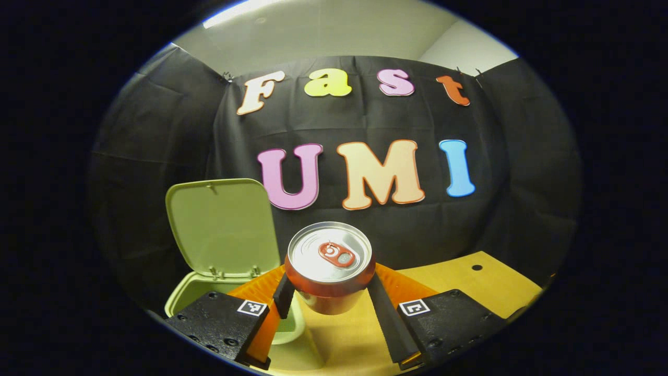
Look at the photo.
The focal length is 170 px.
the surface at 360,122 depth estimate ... 66.2 centimeters
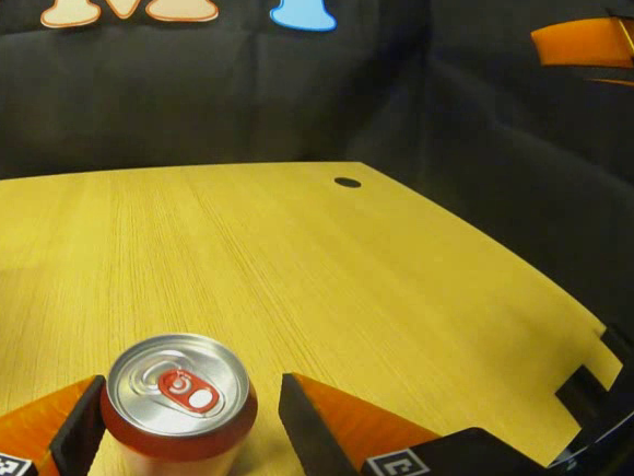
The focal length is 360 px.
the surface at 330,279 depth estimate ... 37.4 centimeters
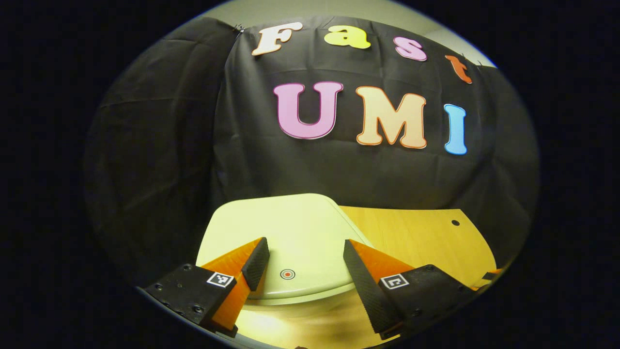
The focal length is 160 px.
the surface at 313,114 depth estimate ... 62.8 centimeters
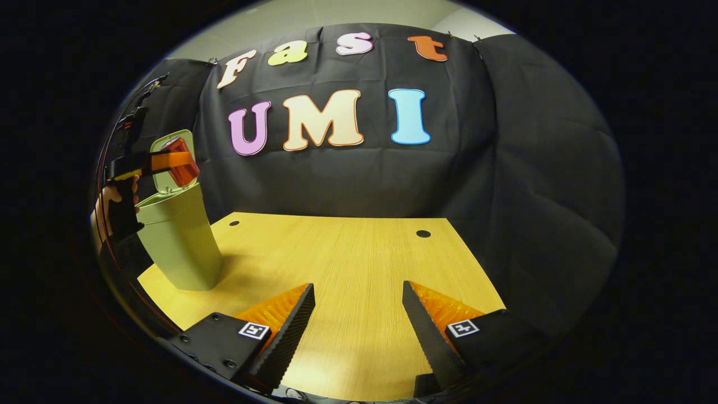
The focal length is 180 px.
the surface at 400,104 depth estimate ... 55.9 centimeters
